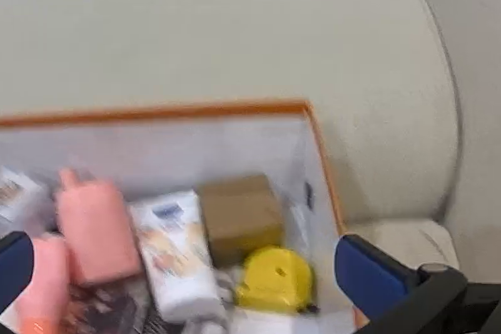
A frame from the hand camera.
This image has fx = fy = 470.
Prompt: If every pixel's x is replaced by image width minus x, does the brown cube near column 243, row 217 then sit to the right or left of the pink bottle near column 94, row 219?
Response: Left

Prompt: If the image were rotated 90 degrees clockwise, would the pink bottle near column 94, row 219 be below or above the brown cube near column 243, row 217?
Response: Above

